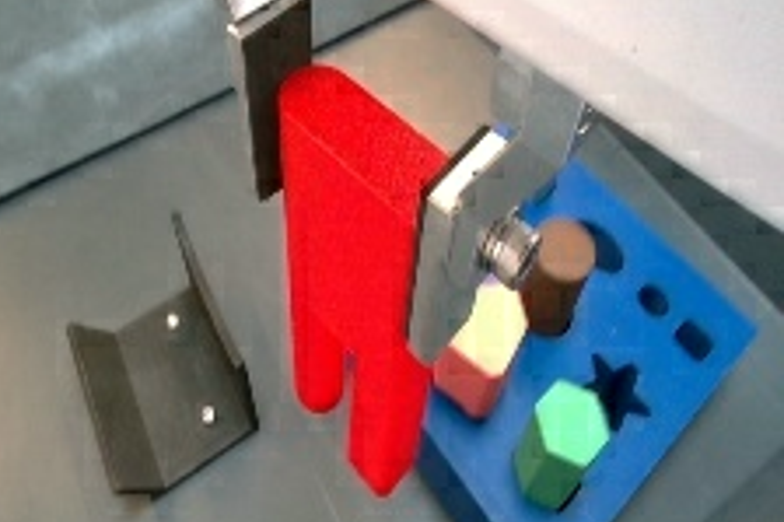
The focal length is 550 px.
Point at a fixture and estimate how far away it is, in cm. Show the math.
Pixel: (159, 362)
Edges: (84, 390), (219, 332)
Size in the image = √((219 - 84)² + (390 - 332)²) = 147 px
Actual size ≈ 10.7 cm
Depth = focal length · actual size / size in the image = 550 · 10.7 / 147 = 40.0 cm
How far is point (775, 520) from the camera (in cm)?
35.0
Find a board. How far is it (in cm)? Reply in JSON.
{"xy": [642, 425], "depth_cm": 35.9}
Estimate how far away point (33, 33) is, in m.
0.514
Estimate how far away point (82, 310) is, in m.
0.473
